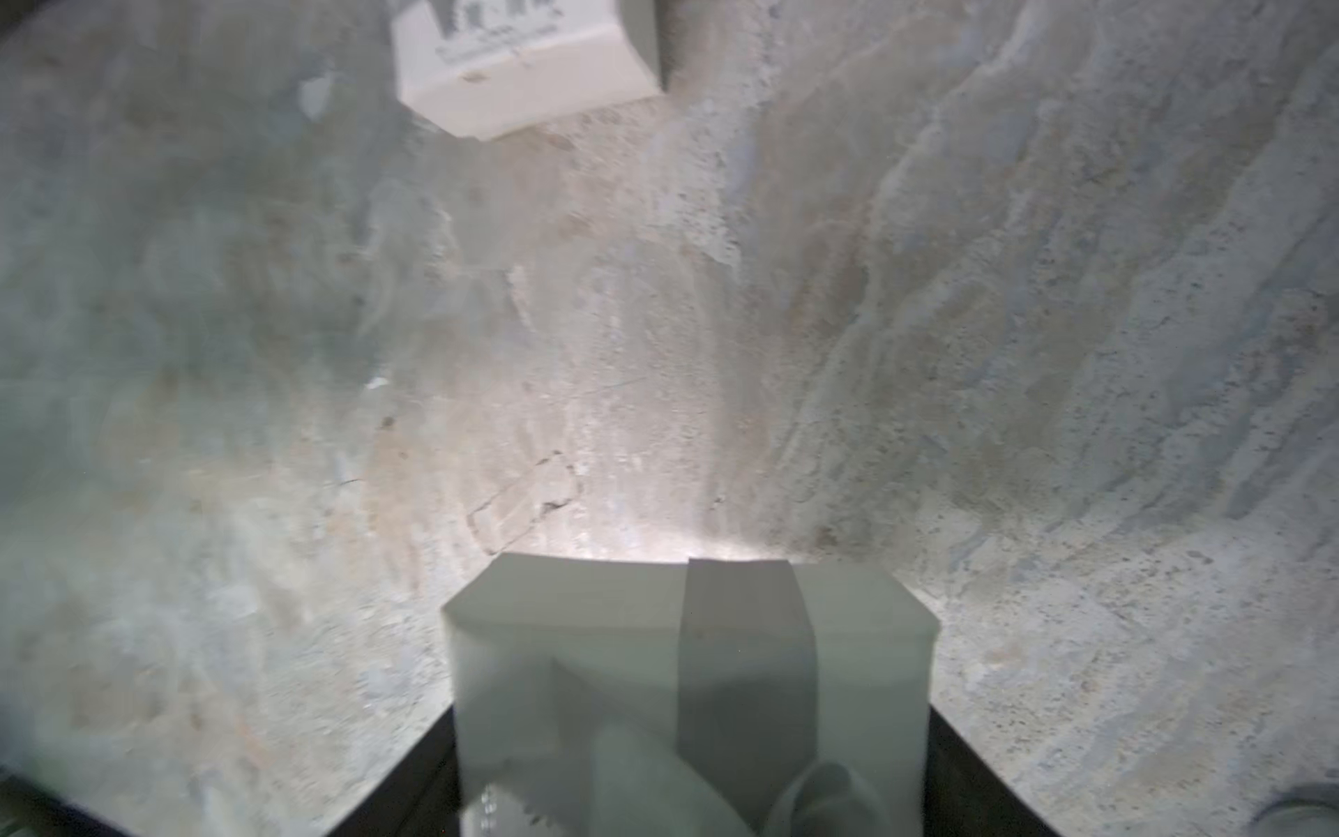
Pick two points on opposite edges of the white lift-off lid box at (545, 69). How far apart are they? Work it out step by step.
True size ~ 8.0 cm
Edges: (397, 69), (658, 69)
Apparent size = 658 - 397 = 261 px
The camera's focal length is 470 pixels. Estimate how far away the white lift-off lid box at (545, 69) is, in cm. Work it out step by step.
Distance = focal length * true size / apparent size = 470 * 8.0 / 261 = 14.4 cm
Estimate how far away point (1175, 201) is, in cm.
12.4
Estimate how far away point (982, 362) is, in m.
0.14
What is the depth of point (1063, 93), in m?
0.13
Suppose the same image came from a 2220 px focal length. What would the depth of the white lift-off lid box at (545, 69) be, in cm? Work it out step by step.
Distance = focal length * true size / apparent size = 2220 * 8.0 / 261 = 68.0 cm
